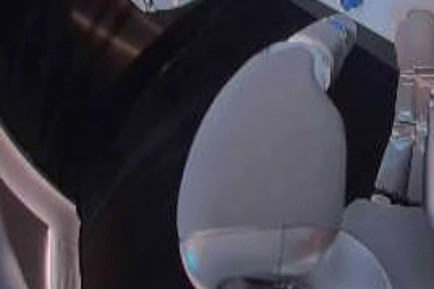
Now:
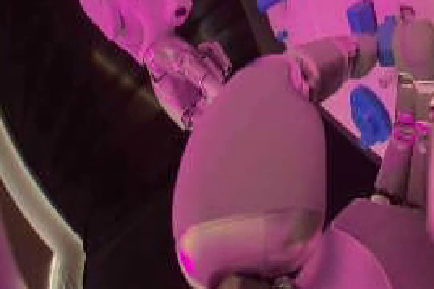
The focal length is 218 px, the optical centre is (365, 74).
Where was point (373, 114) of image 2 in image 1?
out of view
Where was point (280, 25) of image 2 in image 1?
out of view
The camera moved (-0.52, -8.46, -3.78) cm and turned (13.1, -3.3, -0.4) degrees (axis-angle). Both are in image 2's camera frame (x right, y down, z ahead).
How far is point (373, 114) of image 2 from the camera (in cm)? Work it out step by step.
Same point in image 1: out of view, so can't triangulate
Depth ≈ 23.6 cm
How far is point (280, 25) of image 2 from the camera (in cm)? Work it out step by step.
Same point in image 1: out of view, so can't triangulate
Depth ≈ 34.0 cm
